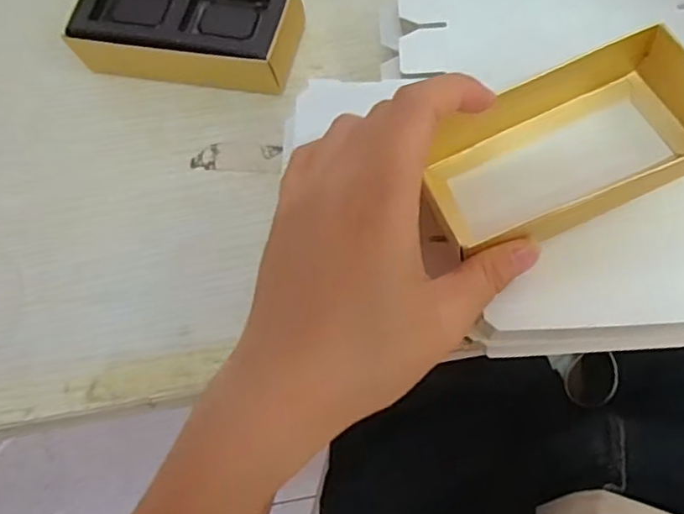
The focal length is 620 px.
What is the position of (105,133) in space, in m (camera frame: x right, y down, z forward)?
(-0.124, -0.068, 0.346)

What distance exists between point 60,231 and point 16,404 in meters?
0.083

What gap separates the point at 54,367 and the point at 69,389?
0.013 meters

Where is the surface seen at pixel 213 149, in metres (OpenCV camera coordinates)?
(-0.066, -0.059, 0.336)

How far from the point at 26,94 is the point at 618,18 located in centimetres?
32.1

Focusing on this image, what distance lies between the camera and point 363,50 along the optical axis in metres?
0.348

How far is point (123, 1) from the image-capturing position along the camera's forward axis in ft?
1.122

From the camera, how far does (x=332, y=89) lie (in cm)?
28.1

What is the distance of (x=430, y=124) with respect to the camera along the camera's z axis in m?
0.195

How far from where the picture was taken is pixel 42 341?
12.17 inches

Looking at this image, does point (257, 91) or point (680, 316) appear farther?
point (257, 91)

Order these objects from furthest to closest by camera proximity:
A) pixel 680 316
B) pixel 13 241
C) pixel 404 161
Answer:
pixel 13 241
pixel 680 316
pixel 404 161

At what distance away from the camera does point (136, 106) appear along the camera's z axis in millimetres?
347

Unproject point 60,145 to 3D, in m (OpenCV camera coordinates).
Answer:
(-0.148, -0.062, 0.350)

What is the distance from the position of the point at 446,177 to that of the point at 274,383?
111mm

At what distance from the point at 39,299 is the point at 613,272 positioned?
264mm

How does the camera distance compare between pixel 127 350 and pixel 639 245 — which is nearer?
pixel 639 245

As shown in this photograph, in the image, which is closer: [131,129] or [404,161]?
[404,161]

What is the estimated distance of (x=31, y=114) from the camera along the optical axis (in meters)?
0.359

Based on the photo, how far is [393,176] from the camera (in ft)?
0.623

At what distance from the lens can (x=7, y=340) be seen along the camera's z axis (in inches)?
12.28

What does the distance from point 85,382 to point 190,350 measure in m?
0.047

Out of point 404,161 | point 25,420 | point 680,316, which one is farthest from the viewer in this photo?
point 25,420
